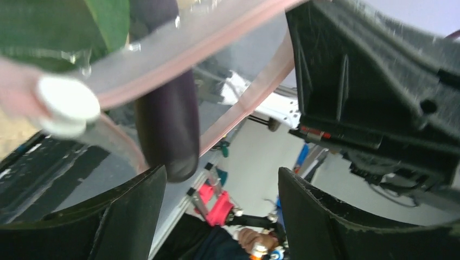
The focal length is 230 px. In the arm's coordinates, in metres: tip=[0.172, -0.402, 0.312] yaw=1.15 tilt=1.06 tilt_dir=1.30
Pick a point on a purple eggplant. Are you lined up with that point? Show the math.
Purple eggplant: at (165, 124)
Spot straight below the gripper: (180, 150)
Error right in the picture ≈ 0.000 m
Error up in the picture ≈ 0.021 m
Picture right, in the arm's axes = (cos(yaw), sin(yaw)) = (cos(1.15), sin(1.15)) = (0.408, 0.913)
Picture up, in the arm's axes = (-sin(yaw), cos(yaw)) = (-0.913, 0.408)
Move = error right × picture right + error up × picture up = 0.000 × (0.408, 0.913) + 0.021 × (-0.913, 0.408) = (-0.019, 0.009) m
Target = tip + move = (0.172, -0.402) + (-0.019, 0.009) = (0.153, -0.393) m
Distance to move = √((-0.019)² + 0.009²) = 0.021 m
Lined up (within 0.02 m)? 0.021 ≥ 0.02, so no
